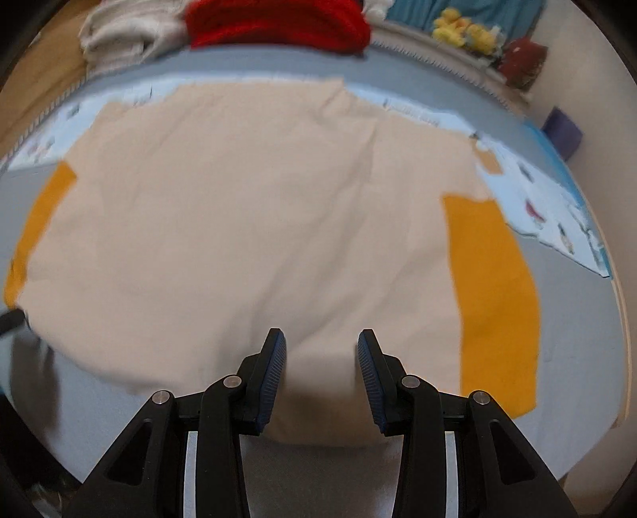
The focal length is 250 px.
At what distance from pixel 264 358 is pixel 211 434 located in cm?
4.4

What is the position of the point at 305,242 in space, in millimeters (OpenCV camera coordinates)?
(-9, -19, 168)

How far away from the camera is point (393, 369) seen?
0.090 metres

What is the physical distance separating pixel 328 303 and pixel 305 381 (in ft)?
0.167

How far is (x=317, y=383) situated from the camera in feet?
0.423

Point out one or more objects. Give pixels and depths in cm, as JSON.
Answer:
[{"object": "shirt", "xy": [259, 219], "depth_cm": 17.1}]

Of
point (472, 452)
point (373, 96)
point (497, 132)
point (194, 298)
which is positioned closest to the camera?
point (472, 452)

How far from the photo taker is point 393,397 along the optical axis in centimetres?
7.4

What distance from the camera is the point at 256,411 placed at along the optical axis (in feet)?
0.227

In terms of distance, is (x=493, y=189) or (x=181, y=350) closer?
(x=181, y=350)

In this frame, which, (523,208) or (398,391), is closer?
(398,391)

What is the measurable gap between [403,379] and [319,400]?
6.6cm

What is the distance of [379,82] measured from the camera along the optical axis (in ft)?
1.432

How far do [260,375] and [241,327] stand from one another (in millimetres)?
62

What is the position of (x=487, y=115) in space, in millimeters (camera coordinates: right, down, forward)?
(532, -487, 518)

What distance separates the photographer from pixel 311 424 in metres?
0.122

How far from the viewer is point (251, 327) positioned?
0.142 m

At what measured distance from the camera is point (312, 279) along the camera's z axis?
0.159m
